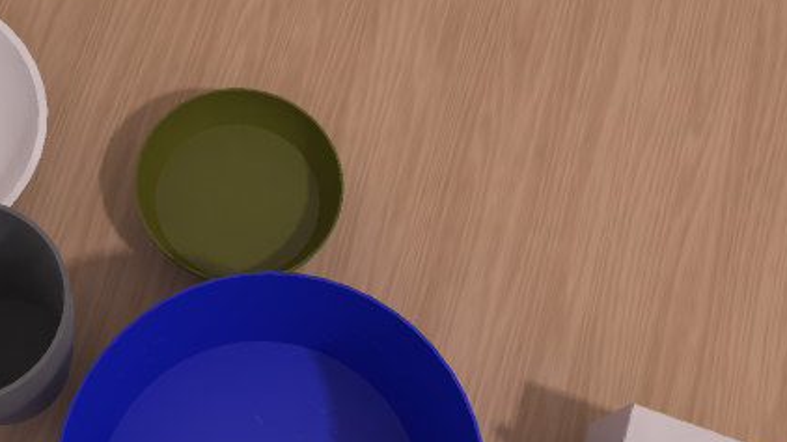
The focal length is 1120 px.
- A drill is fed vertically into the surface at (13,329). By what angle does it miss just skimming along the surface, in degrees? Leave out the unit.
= 90
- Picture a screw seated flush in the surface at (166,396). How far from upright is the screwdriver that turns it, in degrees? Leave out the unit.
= 0
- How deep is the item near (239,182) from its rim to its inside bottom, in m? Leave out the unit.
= 0.017
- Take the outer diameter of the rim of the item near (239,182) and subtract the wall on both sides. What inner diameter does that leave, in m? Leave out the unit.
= 0.075
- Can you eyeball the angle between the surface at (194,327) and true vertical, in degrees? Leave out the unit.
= 6
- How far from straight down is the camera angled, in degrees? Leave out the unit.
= 22
